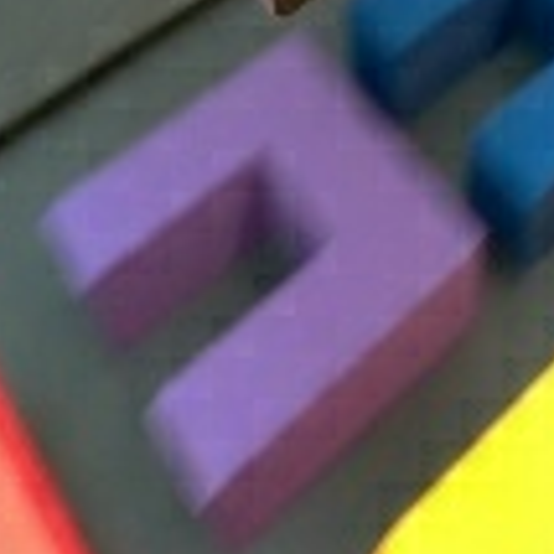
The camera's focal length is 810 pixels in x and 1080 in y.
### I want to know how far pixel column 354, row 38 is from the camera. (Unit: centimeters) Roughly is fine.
31 cm

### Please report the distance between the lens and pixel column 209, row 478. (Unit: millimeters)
219 mm

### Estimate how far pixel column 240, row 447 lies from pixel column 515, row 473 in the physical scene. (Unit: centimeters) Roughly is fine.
7 cm

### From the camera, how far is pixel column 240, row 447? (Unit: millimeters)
222 mm

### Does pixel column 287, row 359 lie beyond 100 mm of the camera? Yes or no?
yes

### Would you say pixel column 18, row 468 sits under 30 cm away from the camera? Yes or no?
yes

